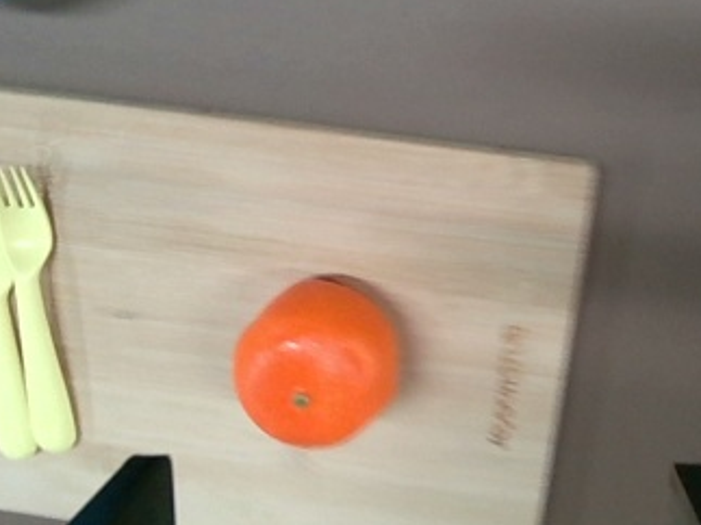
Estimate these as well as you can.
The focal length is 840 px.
how wide the orange @ (317, 361) is?
Options: 38 millimetres | 19 millimetres | 75 millimetres
Answer: 75 millimetres
Find the depth of the orange @ (317, 361).
Options: 171 millimetres | 362 millimetres
Answer: 362 millimetres
